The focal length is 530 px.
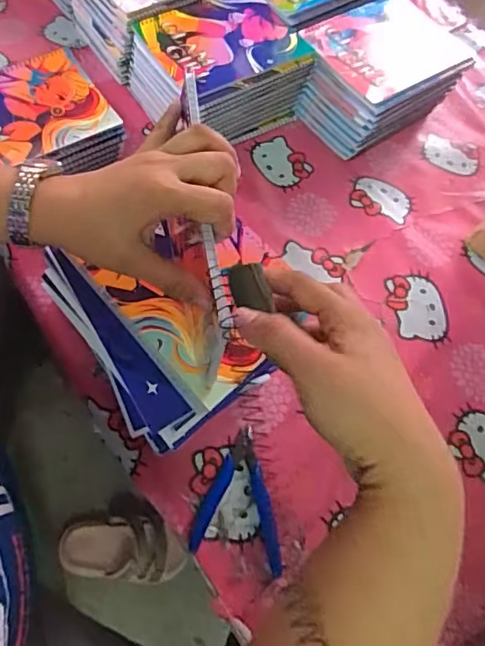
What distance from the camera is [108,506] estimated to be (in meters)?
1.16

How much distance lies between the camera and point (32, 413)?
121.0 cm

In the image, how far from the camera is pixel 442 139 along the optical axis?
818 mm

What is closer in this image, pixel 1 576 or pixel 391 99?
pixel 1 576

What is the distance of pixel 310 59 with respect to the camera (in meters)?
0.67

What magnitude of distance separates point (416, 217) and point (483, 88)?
0.32 meters

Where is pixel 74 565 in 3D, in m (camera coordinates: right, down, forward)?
(-0.339, 0.444, 1.117)

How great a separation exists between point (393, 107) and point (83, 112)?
400 mm

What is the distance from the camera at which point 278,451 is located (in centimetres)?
61.4

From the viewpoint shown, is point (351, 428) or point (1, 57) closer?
point (351, 428)

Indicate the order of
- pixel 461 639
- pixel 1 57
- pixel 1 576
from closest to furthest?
pixel 1 576 < pixel 461 639 < pixel 1 57

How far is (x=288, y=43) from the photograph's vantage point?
0.66 m

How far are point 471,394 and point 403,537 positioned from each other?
0.43 metres

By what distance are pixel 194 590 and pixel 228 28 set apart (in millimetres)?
1024

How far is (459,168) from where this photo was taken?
2.654 feet

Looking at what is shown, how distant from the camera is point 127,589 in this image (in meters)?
1.17

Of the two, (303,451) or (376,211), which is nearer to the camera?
(303,451)

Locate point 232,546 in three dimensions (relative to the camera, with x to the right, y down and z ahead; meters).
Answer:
(-0.020, 0.191, 0.561)

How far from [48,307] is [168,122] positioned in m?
0.29

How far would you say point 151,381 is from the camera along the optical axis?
468 mm

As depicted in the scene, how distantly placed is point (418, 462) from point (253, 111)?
0.52 m

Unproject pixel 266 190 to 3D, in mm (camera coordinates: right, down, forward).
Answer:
(28, -190, 727)

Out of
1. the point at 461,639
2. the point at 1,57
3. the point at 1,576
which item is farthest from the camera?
the point at 1,57
